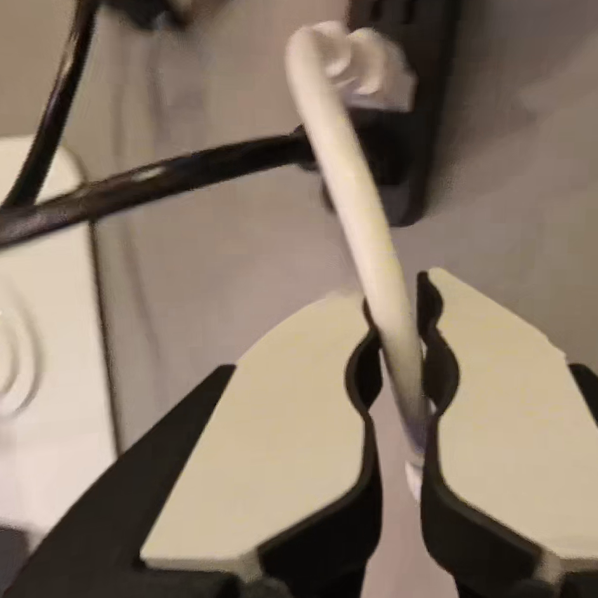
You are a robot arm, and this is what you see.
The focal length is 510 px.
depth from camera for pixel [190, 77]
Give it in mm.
262 mm
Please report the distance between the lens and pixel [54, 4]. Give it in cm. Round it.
29 cm
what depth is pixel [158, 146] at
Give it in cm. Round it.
28 cm
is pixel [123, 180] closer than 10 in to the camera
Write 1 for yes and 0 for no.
1
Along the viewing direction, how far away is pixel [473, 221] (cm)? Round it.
21 cm
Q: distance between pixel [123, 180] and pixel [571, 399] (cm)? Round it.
11 cm
